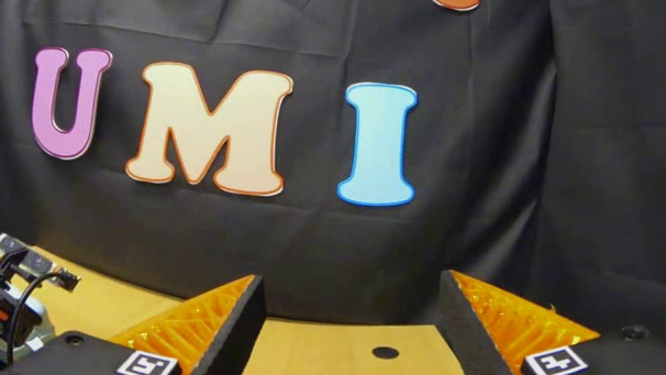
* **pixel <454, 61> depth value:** 80.2 cm.
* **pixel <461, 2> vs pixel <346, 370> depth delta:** 16.1 cm.
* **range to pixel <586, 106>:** 72.2 cm.
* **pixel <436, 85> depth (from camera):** 80.2 cm.
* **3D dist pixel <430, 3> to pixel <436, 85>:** 26.3 cm.
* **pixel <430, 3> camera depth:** 78.2 cm.
